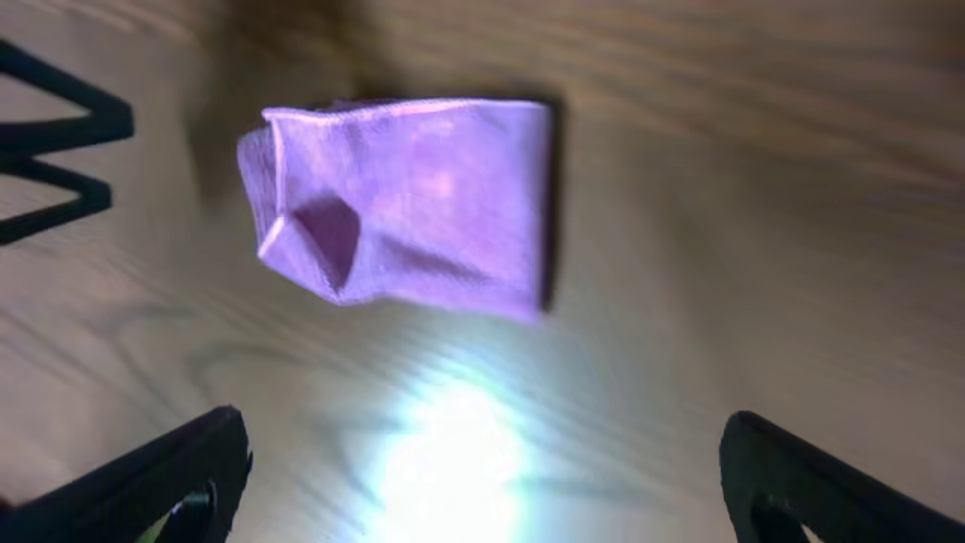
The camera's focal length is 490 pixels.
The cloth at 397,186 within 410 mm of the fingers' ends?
Yes.
